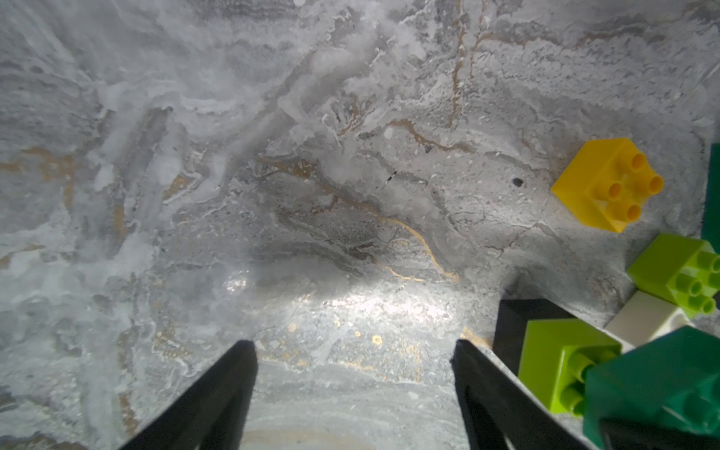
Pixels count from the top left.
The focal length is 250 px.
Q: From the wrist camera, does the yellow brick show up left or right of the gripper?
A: right
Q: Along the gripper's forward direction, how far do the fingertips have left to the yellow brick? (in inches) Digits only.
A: 1.9
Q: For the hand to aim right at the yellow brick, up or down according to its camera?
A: up
